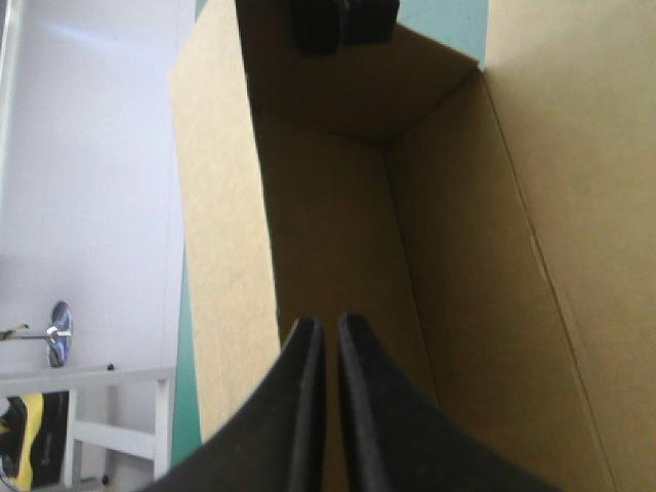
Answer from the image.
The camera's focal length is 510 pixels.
### What's the depth of the point at (261, 409) in this frame?
about 0.079 m

### Between the point at (261, 409) and the point at (369, 411), what's the distance?
about 0.017 m

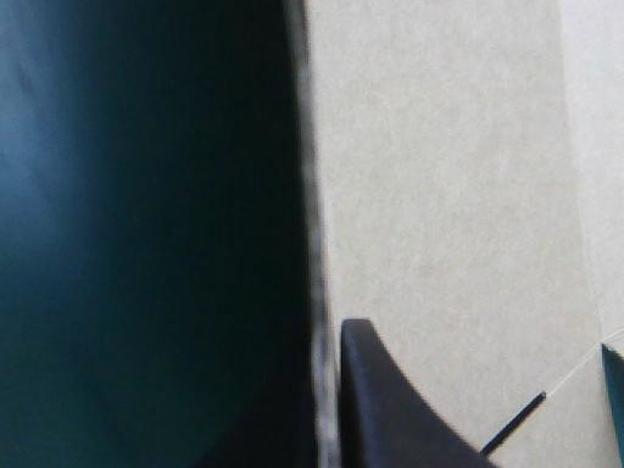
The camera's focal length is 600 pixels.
### What's the depth of the point at (368, 189) in this frame?
about 0.245 m

### Between the box at (453, 163) and the point at (368, 189), what's the distance?
about 0.046 m

